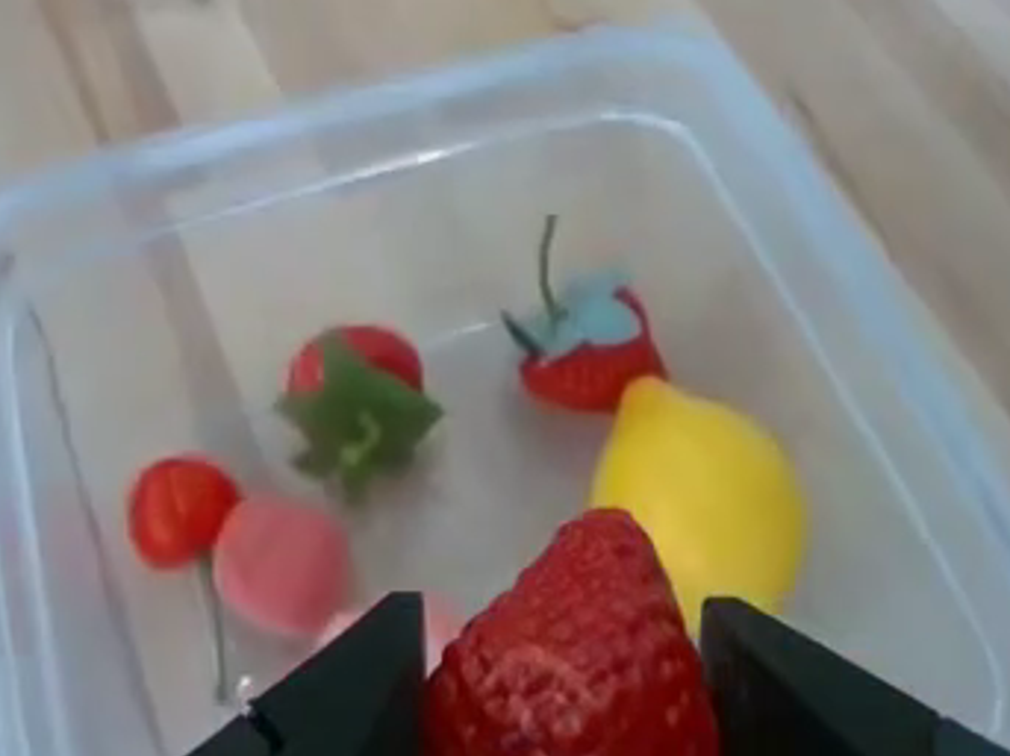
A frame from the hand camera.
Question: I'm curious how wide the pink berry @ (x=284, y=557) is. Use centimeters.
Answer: 2.7cm.

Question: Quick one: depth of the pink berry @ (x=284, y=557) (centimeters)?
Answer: 19.6cm.

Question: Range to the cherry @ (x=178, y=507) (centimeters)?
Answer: 20.6cm.

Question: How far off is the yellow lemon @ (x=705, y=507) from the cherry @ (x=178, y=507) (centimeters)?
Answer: 11.1cm.

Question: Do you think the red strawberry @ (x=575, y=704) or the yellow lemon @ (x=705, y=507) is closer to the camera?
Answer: The red strawberry.

